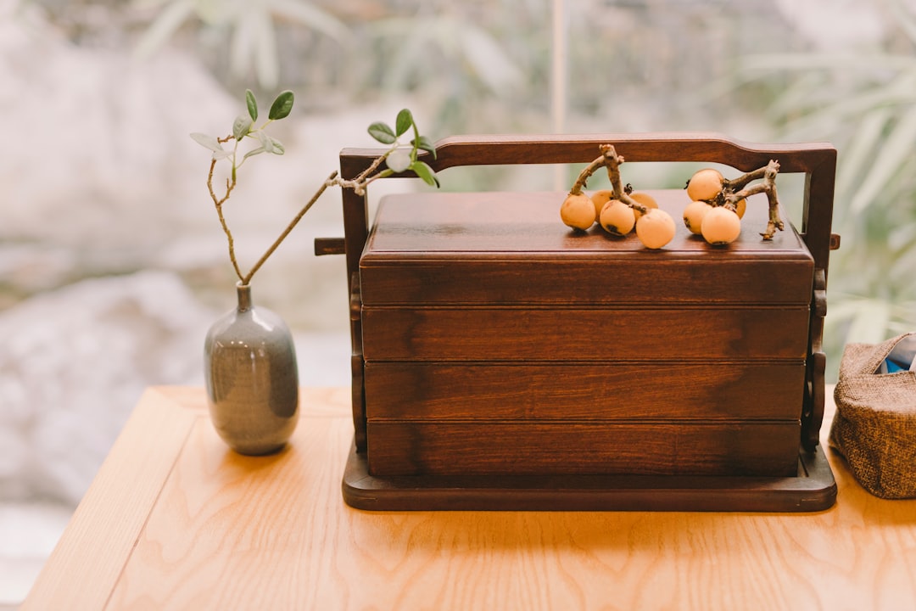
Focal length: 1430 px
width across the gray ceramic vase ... 0.07 m
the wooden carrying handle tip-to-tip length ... 0.38 m
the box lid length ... 0.33 m
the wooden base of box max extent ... 0.38 m
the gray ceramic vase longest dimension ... 0.14 m
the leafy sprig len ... 0.18 m
